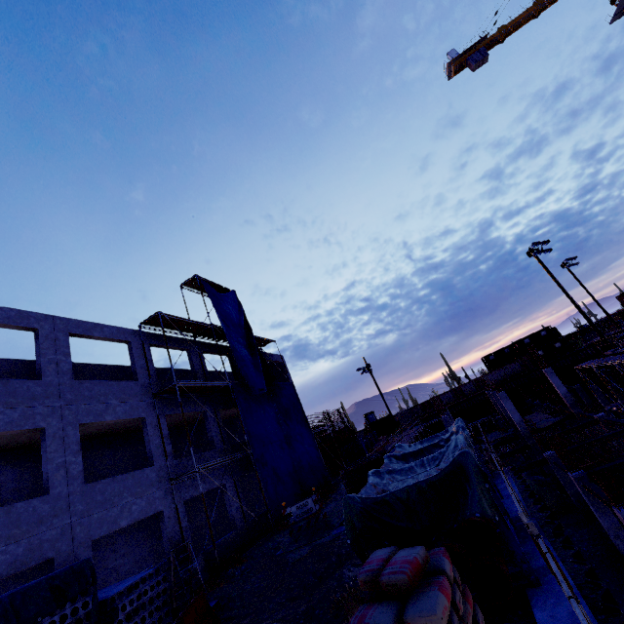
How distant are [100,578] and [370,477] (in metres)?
14.5

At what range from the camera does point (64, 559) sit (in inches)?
380

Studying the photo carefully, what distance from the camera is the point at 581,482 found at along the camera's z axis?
1467 cm

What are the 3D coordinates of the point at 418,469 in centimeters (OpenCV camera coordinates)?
(227, 334, 662)

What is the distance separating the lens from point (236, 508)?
53.7ft

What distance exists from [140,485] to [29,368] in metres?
8.30

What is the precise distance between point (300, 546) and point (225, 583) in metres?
2.87

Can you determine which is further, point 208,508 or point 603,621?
point 208,508

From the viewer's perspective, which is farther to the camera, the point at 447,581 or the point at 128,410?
the point at 128,410

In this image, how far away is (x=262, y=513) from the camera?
58.5ft

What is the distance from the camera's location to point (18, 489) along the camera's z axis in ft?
41.2

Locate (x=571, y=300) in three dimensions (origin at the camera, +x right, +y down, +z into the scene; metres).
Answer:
(23.97, -1.03, 28.78)

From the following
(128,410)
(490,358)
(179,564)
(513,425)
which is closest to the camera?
(179,564)

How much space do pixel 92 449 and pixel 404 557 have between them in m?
17.6

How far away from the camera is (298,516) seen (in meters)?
12.1

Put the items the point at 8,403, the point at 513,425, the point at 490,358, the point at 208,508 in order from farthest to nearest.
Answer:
the point at 490,358, the point at 513,425, the point at 208,508, the point at 8,403

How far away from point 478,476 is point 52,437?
43.9 ft

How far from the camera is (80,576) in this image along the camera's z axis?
648 centimetres

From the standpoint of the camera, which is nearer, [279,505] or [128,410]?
[128,410]

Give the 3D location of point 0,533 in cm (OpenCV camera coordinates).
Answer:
(-877, 624, 878)

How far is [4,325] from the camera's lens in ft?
37.9

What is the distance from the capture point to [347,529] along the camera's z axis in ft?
17.7

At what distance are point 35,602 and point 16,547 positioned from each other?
4.80 meters
